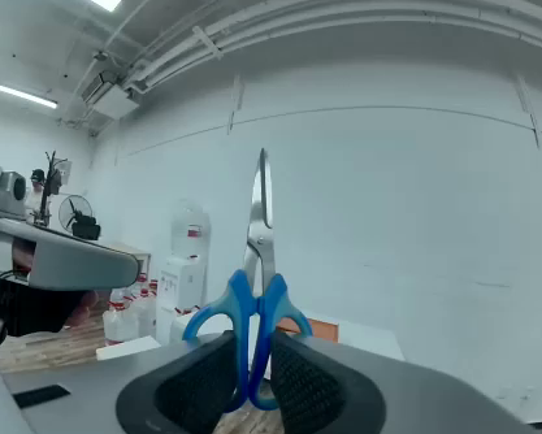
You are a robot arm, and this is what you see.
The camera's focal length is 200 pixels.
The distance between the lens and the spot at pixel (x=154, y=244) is 2.0 m.
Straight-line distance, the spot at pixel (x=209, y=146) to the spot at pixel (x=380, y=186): 1.5 m.
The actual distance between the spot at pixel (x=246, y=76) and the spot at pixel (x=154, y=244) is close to 2.1 m.
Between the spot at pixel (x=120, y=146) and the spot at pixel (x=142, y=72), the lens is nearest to the spot at pixel (x=142, y=72).
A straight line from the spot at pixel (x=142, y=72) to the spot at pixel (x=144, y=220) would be 1.8 m long.
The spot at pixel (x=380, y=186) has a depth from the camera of 1.2 m.
